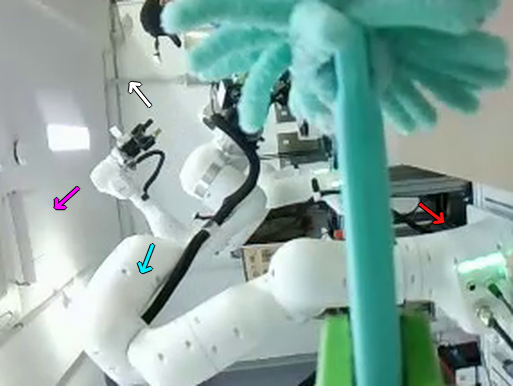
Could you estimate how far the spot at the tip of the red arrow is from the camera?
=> 2.65m
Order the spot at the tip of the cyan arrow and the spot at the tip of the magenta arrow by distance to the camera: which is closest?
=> the spot at the tip of the cyan arrow
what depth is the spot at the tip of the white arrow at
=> 6.00m
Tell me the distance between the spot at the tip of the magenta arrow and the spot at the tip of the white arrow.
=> 1.99m
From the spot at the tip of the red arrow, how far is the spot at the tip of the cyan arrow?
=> 1.80m
